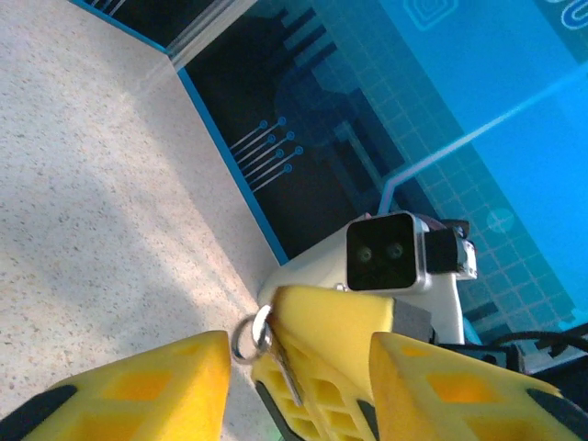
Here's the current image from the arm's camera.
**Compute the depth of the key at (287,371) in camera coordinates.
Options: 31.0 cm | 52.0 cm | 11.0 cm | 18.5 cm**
11.0 cm

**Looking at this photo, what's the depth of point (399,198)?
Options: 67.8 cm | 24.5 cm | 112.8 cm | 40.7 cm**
67.8 cm

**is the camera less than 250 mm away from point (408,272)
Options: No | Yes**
Yes

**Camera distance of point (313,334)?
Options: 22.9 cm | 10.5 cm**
10.5 cm

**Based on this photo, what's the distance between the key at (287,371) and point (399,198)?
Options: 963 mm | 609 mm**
609 mm

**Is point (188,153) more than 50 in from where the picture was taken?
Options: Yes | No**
No

